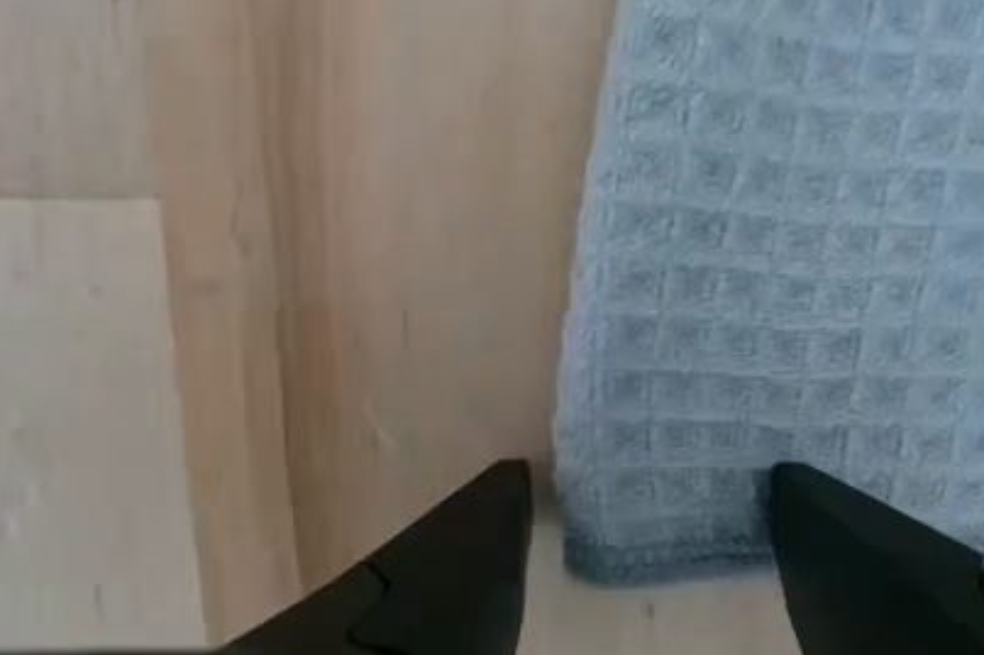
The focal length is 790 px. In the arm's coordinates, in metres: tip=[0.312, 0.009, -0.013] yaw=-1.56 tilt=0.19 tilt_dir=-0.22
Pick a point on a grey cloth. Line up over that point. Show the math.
Grey cloth: pixel (963, 277)
Where the gripper would land: (655, 503)
Error right in the image ≈ 0.040 m
Error up in the image ≈ 0.031 m
Image right, in the arm's axes = (cos(yaw), sin(yaw)) = (cos(-1.56), sin(-1.56)) = (0.011, -1.000)
Image up, in the arm's axes = (-sin(yaw), cos(yaw)) = (1.000, 0.011)
Move = error right × image right + error up × image up = 0.040 × (0.011, -1.000) + 0.031 × (1.000, 0.011) = (0.031, -0.040) m
Target = tip + move = (0.312, 0.009) + (0.031, -0.040) = (0.343, -0.031) m
Length of the move = √(0.031² + (-0.040)²) = 0.051 m
Already lined up (within 0.02 m)? 0.051 ≥ 0.02, so no
